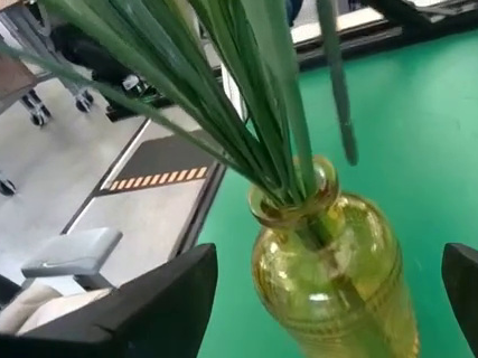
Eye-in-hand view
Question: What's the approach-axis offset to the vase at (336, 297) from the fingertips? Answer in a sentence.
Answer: Counting only the direction the gripper points, the vase at (336, 297) is ahead of the jaw tips by 0.7 in.

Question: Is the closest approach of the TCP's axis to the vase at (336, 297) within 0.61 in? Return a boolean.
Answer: False

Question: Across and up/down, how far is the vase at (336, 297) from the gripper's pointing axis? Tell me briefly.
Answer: It's 0.2 in right and 1.0 in down.

